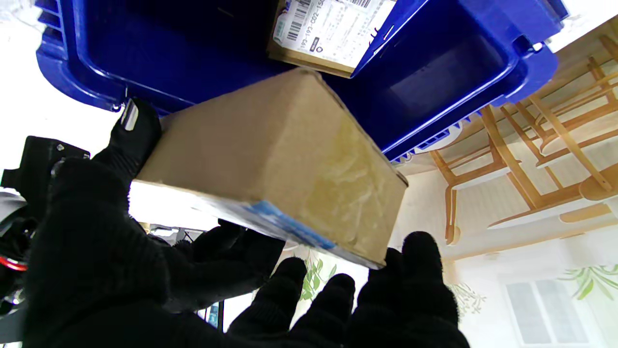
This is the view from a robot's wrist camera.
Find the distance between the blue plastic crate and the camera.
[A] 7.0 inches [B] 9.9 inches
[B] 9.9 inches
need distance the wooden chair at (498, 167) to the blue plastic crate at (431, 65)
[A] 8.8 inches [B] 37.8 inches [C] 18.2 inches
[C] 18.2 inches
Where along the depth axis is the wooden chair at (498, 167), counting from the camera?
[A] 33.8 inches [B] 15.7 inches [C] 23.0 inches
[C] 23.0 inches
